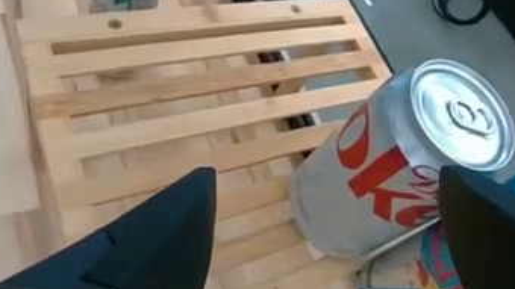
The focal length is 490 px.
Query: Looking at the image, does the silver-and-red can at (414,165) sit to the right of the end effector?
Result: yes
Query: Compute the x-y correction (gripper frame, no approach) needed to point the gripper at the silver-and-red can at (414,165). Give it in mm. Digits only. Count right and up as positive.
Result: (41, -40)
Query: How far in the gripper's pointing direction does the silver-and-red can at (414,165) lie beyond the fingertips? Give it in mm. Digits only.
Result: 83
